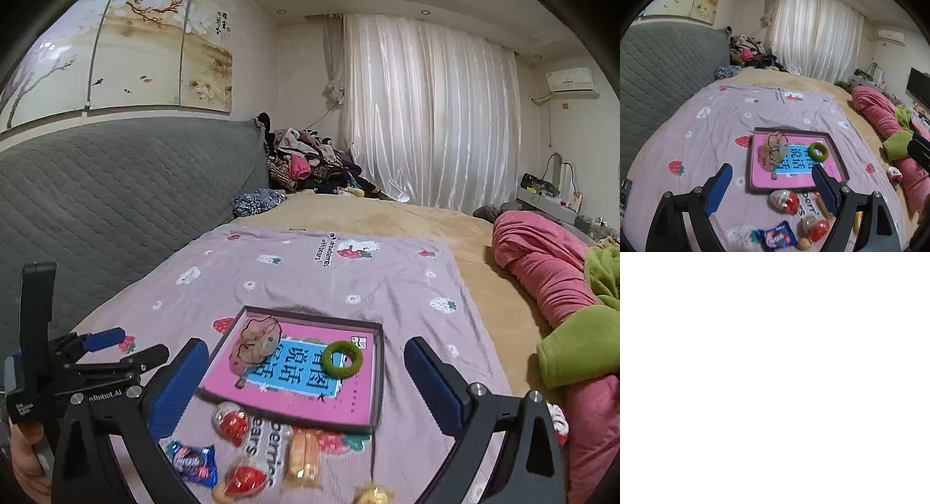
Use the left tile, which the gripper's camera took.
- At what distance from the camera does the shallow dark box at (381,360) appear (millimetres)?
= 399
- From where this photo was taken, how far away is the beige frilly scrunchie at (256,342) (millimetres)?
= 420
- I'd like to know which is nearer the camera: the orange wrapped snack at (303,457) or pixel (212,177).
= orange wrapped snack at (303,457)
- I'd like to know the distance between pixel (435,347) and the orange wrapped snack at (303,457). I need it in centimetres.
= 33.5
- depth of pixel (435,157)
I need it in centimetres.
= 207.7
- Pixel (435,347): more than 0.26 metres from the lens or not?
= Yep.
